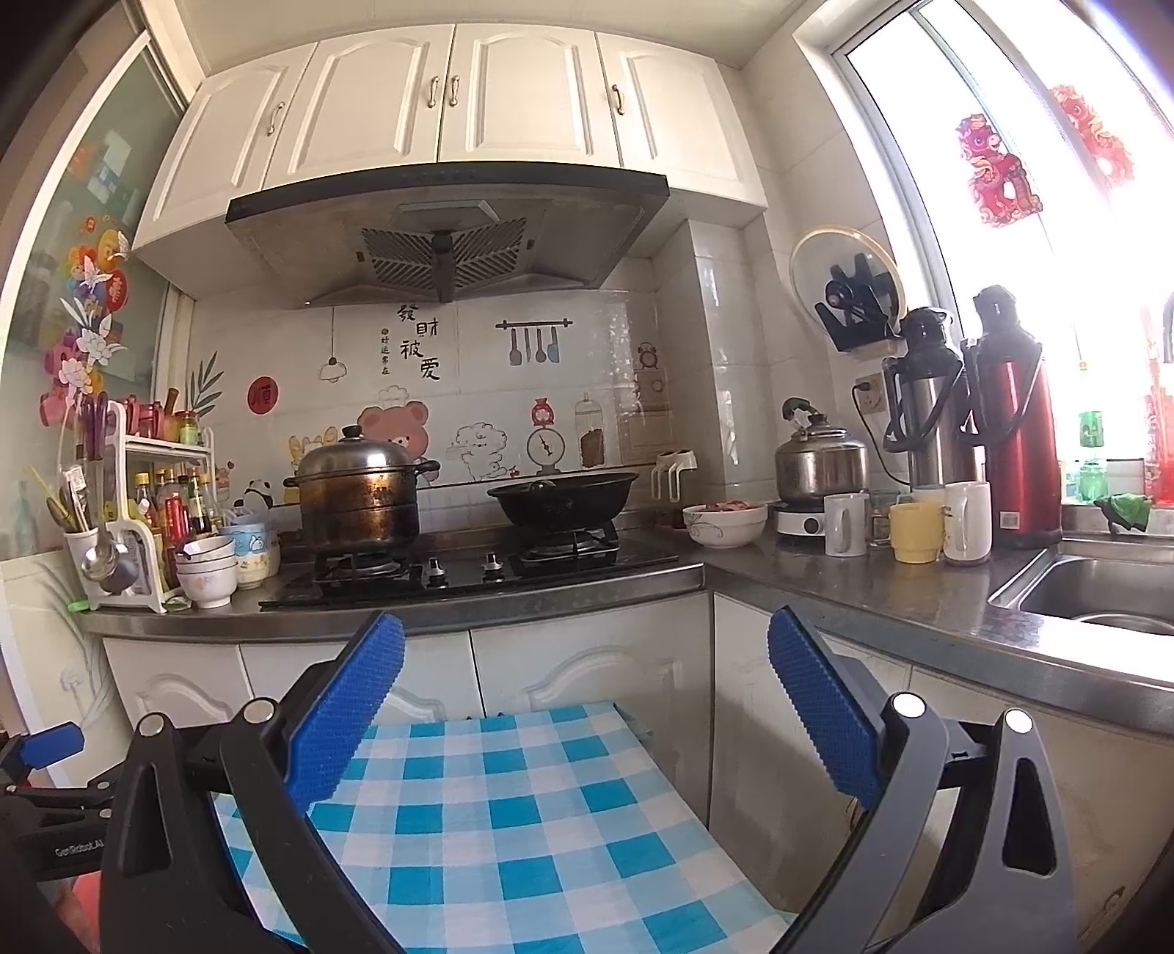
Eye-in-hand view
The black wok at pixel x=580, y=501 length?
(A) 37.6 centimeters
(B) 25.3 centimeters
B
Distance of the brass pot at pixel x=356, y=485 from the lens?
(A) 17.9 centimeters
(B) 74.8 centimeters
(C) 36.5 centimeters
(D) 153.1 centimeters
B
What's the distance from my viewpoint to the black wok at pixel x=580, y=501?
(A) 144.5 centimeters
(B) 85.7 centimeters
B
